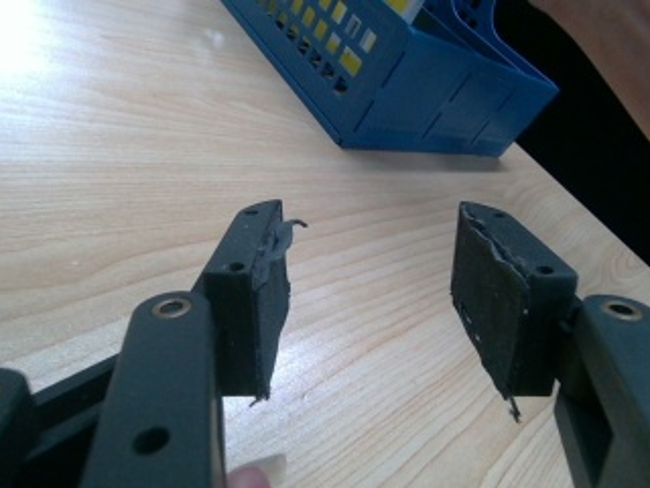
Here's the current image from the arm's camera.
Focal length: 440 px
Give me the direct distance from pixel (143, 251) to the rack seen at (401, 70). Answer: 0.19 m.
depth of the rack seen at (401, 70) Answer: 0.28 m.
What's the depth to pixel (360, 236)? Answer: 0.25 m.
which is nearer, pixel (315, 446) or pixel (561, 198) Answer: Pixel (315, 446).
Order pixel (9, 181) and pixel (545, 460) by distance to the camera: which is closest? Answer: Pixel (9, 181).
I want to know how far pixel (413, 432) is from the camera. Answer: 0.17 m.
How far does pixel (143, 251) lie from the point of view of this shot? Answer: 0.17 m.
